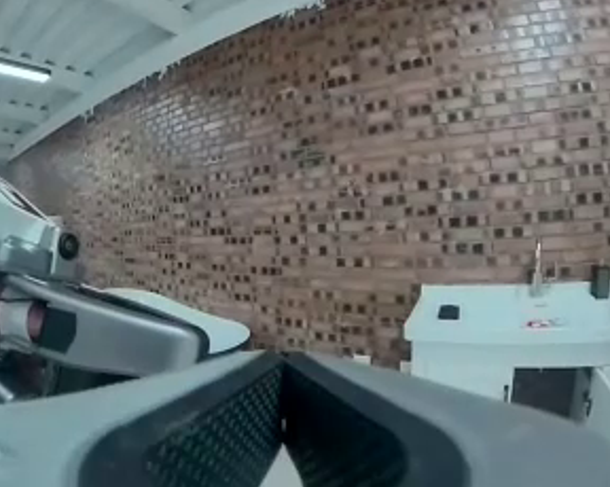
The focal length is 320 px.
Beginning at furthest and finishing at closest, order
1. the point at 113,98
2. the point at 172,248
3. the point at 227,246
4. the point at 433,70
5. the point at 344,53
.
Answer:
the point at 113,98
the point at 172,248
the point at 227,246
the point at 344,53
the point at 433,70

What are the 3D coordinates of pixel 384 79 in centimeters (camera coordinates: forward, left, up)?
(146.2, -41.3, 81.9)

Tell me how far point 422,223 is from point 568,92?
90.6 cm

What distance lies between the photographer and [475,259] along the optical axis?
1385mm

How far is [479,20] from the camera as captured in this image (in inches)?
47.57

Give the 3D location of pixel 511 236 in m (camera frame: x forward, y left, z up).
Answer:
(1.302, -0.915, 0.010)

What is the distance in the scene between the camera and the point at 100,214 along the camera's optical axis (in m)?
2.705

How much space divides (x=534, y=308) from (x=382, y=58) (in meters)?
1.365

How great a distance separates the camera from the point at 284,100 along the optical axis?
1.726 metres

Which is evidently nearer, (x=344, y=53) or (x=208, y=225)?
(x=344, y=53)

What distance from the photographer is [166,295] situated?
234.0cm

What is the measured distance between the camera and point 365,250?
5.297 ft

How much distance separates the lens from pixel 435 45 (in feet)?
4.346

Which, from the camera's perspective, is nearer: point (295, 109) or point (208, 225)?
point (295, 109)

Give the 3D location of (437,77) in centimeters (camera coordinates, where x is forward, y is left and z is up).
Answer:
(134.8, -64.9, 77.8)

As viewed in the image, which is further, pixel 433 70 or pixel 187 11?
pixel 187 11

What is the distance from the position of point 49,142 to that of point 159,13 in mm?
2655

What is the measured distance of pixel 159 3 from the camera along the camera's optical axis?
1.833m

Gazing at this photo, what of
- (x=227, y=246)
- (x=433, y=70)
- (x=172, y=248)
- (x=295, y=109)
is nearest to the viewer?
(x=433, y=70)

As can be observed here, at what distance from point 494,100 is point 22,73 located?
131.30 inches

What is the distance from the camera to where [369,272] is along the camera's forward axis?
5.311ft

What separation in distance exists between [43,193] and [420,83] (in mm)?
4490

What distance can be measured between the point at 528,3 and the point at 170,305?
281.9 cm
